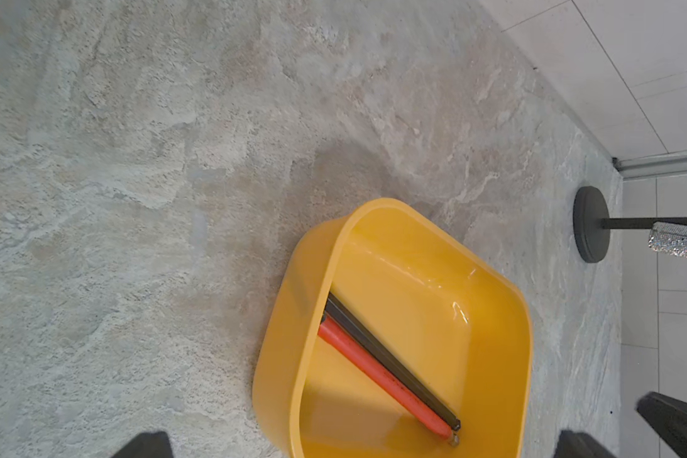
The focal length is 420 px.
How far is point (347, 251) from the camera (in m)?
0.312
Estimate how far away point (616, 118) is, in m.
0.675
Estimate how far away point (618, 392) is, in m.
0.712
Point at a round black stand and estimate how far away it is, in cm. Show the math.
Position in the image: (590, 211)
Endpoints: (588, 186), (594, 262)
Apparent size = √((594 - 588)² + (262 - 186)²) = 76 px
Real size ≈ 10.8 cm
Distance from the camera = focal length · real size / apparent size = 420 · 10.8 / 76 = 59.7 cm
